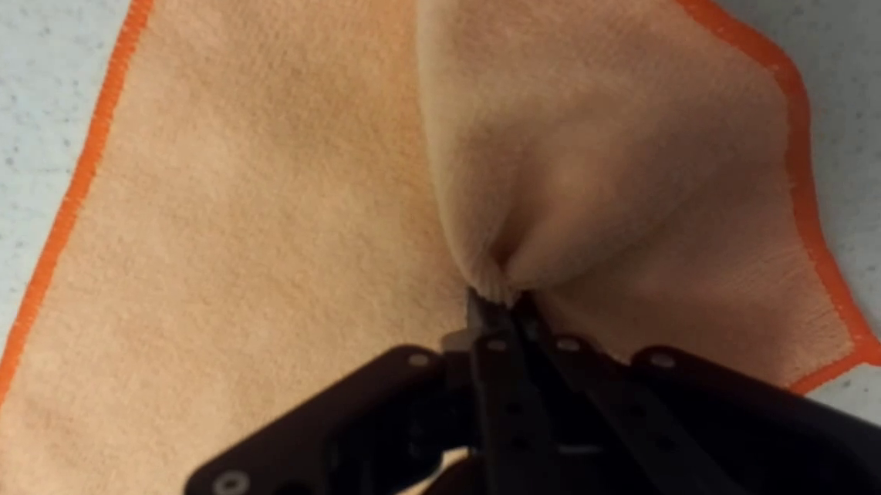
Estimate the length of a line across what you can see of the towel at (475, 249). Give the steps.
Physical size ≈ 22.9 cm
Edges: (44, 249), (826, 249)
Size in pixels = 826 - 44 = 782 px
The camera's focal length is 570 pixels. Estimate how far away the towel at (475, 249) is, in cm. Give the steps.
Depth = focal length × physical size / size in pixels = 570 × 22.9 / 782 = 16.7 cm
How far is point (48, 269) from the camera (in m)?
0.168
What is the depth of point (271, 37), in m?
0.147
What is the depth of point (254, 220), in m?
0.163
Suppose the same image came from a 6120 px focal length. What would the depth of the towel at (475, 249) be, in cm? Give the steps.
Depth = focal length × physical size / size in pixels = 6120 × 22.9 / 782 = 179.2 cm
